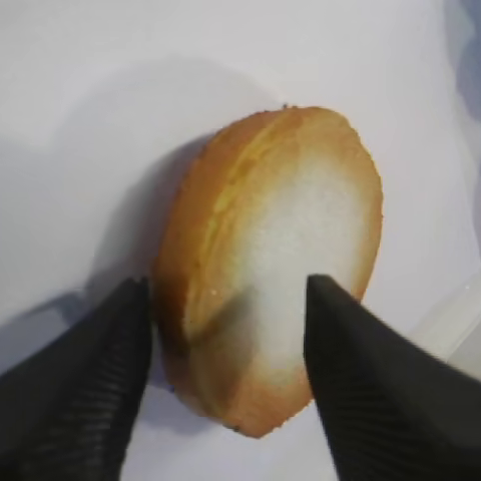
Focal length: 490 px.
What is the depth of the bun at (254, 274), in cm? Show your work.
Physical span ≈ 8.5 cm
Edge pixels: (190, 405), (335, 111)
Span in pixels = √((335 − 190)² + (405 − 111)²) = 328 px
Depth = focal length × physical span ÷ span in pixels = 490 × 8.5 ÷ 328 = 12.7 cm
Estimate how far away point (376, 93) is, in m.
0.181
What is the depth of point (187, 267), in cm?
11.2
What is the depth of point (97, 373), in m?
0.080
